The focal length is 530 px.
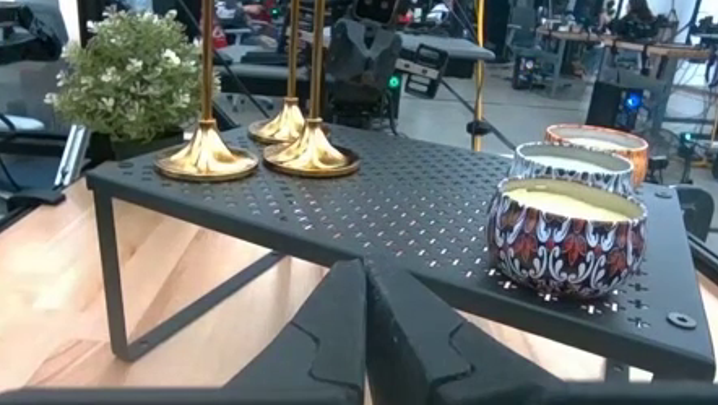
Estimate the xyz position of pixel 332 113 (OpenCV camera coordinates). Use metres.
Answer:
(-0.039, -0.125, 0.732)

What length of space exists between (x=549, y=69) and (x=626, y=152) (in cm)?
517.4

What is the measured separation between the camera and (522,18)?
190.22 inches

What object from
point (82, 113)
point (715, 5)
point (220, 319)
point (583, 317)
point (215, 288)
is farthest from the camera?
point (715, 5)

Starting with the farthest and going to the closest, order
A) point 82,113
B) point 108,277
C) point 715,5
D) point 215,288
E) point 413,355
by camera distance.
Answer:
point 715,5 → point 82,113 → point 215,288 → point 108,277 → point 413,355

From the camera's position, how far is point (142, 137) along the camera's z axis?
55.4cm

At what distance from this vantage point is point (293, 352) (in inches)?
2.53

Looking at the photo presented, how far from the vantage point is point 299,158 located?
34.2 centimetres

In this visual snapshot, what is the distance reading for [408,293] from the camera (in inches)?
3.34

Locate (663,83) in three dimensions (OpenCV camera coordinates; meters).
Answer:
(2.447, -0.960, 4.418)

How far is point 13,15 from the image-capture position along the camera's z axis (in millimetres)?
863

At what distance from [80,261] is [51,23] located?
2.214 feet

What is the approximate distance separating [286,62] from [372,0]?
83.1cm

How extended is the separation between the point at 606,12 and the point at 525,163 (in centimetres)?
499.9

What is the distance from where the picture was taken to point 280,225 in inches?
10.32

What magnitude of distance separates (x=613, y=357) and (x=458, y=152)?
237 mm

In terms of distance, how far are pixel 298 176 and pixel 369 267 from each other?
0.242m

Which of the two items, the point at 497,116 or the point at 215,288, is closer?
the point at 215,288

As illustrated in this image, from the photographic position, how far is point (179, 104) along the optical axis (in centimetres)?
55.6

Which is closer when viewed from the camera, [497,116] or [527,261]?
[527,261]

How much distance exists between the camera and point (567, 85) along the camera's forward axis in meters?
5.276

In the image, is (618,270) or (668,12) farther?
(668,12)

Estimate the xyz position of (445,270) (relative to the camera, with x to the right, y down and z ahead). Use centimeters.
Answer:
(3.7, 3.0, 23.5)
